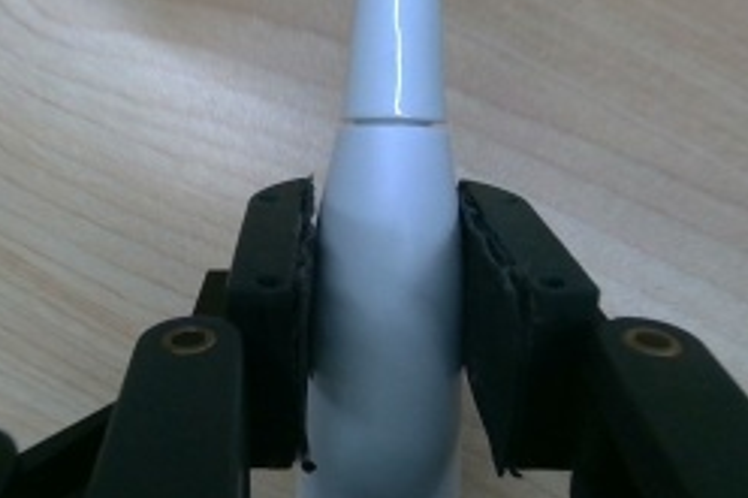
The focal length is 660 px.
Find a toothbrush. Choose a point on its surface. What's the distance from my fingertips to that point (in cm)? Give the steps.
Where the fingertips would meet: at (379, 230), depth: about 11.2 cm
Toothbrush: at (378, 487), depth: about 8.8 cm
Forward = object depth - fingertip depth = 8.8 - 11.2 = -2.4 cm
Right of the fingertips: about -0.2 cm
Down from the fingertips: about 3.3 cm
Straight-line distance = sqrt(forward^2 + right^2 + down^2) = sqrt((-2.4)^2 + (-0.2)^2 + 3.3^2) = 4.1 cm
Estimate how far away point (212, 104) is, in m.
0.14
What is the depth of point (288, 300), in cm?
7.3
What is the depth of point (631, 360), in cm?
6.5
